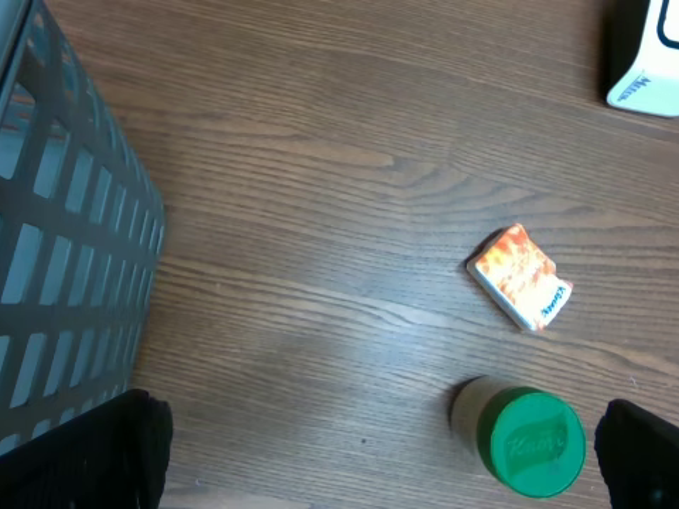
Q: In the image from the wrist camera, what shift lines the gripper up on the grey basket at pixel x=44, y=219 in m?
A: Left 0.115 m, then up 0.014 m.
Q: can u tell if the packet at pixel x=512, y=269 is left or right of gripper
A: Right.
Q: What's the forward offset of the packet at pixel x=512, y=269 from the fingertips along the tool axis in m?
A: 0.252 m.
Q: How far away along the pointing direction is the grey basket from the gripper fingertips in m?
A: 0.076 m.
